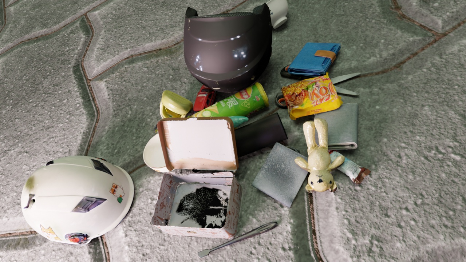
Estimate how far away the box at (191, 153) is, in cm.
74.5
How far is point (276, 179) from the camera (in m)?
0.73
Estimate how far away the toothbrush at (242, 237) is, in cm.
70.5
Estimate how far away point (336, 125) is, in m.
0.75
